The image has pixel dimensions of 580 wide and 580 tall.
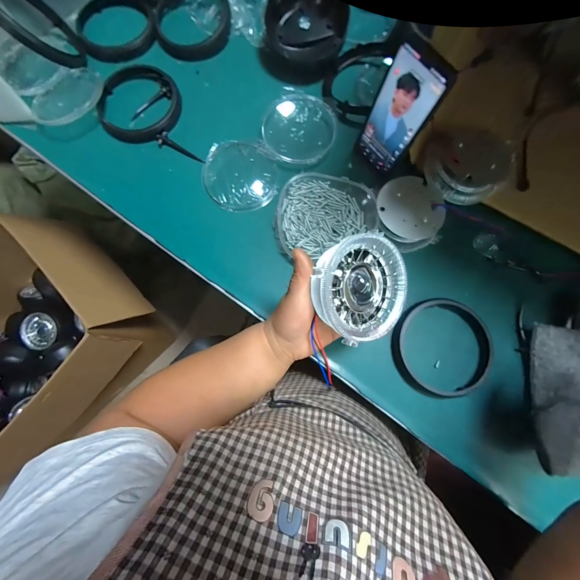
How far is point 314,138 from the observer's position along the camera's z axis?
0.447 m

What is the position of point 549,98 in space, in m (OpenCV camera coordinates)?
(0.414, -0.306, 0.425)

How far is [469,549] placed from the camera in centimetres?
23.4

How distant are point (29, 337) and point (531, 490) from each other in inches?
49.03

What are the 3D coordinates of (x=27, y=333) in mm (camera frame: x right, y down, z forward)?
(-835, 139, 848)

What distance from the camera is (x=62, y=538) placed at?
6.59 inches

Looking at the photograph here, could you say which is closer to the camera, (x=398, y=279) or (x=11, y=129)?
(x=398, y=279)

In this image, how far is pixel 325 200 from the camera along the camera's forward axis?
0.417 m

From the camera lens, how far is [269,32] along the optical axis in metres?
0.460

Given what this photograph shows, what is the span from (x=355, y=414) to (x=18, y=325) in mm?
1108

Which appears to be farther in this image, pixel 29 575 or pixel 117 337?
pixel 117 337

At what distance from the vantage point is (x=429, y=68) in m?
0.287

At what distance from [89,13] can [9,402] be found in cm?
110.0

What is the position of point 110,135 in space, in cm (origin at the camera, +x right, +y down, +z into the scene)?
(-29.7, -25.5, 44.0)

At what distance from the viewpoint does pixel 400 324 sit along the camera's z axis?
1.252 feet

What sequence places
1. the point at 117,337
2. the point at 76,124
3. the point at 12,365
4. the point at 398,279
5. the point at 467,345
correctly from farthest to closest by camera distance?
the point at 12,365 → the point at 117,337 → the point at 76,124 → the point at 467,345 → the point at 398,279

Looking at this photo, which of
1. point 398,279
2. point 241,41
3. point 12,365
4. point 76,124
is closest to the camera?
point 398,279

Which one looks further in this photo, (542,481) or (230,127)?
(230,127)

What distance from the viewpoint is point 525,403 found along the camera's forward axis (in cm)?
36.3

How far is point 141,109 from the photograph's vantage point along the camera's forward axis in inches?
17.90

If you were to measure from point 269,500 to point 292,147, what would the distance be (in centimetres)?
46.8

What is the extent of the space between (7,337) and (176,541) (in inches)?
45.07

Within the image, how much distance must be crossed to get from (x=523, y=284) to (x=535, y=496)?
27.7 cm
